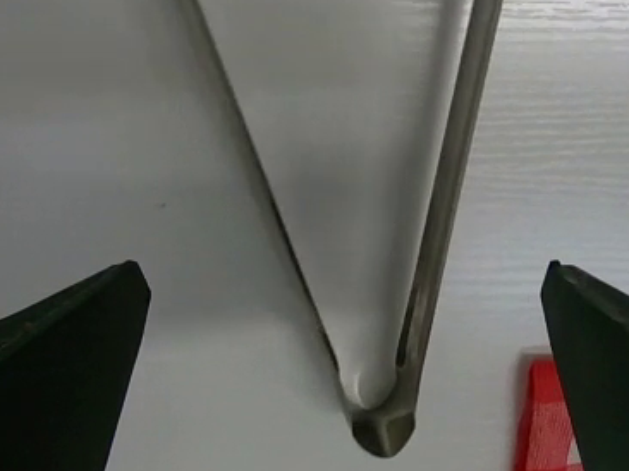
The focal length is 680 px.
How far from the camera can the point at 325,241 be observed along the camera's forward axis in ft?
0.70

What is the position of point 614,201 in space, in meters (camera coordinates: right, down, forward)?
(0.098, -0.011, 0.211)

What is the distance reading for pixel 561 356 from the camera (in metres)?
0.13

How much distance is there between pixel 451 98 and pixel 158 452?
155 mm

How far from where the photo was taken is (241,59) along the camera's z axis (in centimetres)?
18.9

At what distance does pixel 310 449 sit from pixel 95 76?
14.4 centimetres

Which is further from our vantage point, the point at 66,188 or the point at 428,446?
the point at 428,446

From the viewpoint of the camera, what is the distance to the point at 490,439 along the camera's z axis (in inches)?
9.67

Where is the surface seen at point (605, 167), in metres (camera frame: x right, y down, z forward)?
(0.093, -0.021, 0.206)

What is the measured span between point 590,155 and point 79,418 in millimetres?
162

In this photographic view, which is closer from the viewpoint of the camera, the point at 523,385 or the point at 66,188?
the point at 66,188

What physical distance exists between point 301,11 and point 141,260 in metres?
0.09

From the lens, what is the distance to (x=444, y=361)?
9.13 inches

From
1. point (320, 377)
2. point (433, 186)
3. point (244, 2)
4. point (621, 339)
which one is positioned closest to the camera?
point (621, 339)

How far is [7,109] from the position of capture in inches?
7.57

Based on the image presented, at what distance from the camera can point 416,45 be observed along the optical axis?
0.19 m

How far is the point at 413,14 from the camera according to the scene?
0.18 m

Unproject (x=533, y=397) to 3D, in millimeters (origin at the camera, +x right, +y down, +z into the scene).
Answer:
(77, 57, 233)

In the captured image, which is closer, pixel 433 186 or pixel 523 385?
pixel 433 186

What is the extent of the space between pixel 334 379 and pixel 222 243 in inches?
2.43

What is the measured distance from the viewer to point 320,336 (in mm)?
226

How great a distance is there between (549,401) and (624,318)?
141 mm

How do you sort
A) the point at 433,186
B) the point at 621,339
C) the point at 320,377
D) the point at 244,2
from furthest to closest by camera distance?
the point at 320,377
the point at 433,186
the point at 244,2
the point at 621,339
